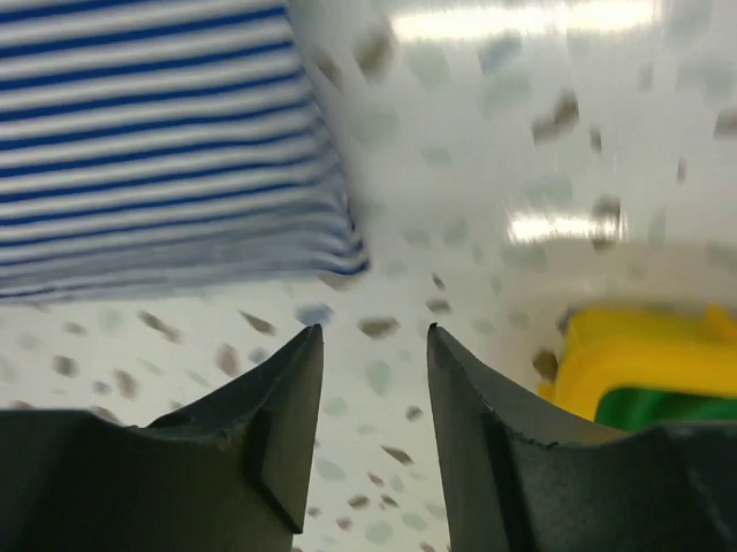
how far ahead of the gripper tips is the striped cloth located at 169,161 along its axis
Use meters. 0.085 m
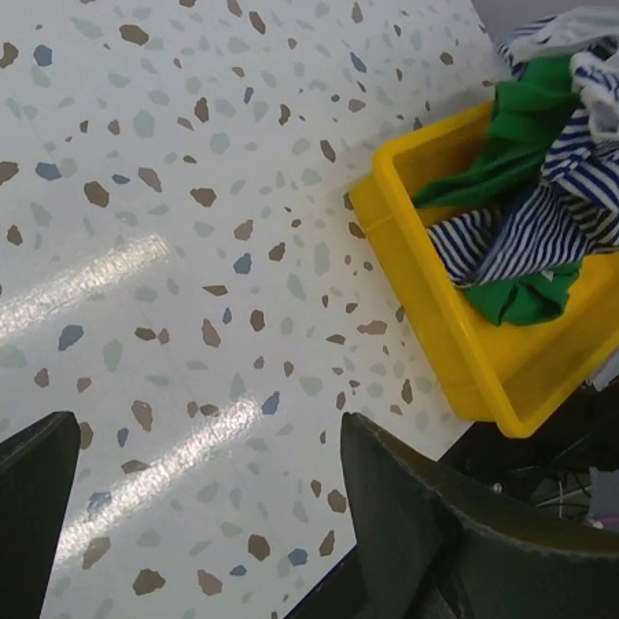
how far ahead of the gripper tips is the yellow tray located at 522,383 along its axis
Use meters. 0.198 m
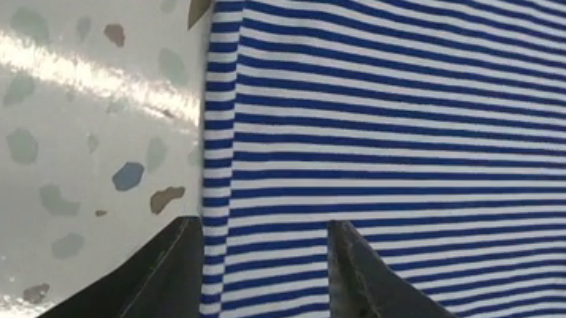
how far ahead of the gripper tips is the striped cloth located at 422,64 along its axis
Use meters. 0.208 m
